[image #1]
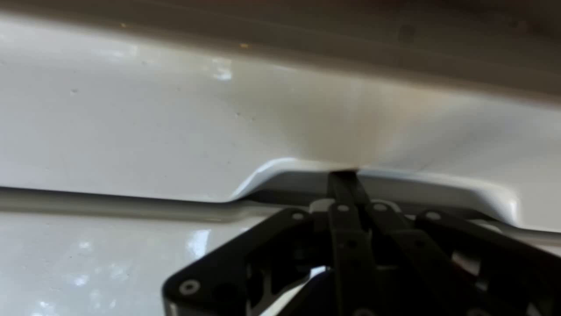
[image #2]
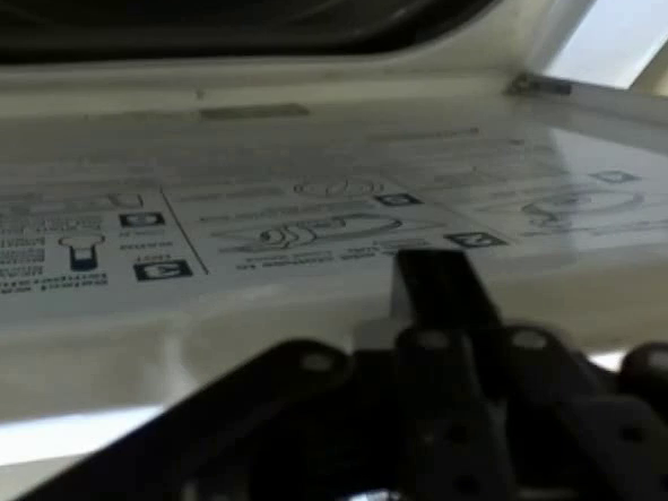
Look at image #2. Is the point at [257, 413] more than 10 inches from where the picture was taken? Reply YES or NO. NO
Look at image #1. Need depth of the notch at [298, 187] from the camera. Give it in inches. Estimated at 6.6 inches.
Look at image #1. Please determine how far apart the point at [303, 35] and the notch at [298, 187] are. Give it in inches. Just about 3.0 inches.
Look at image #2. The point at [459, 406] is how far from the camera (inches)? I'd say 4.1 inches.
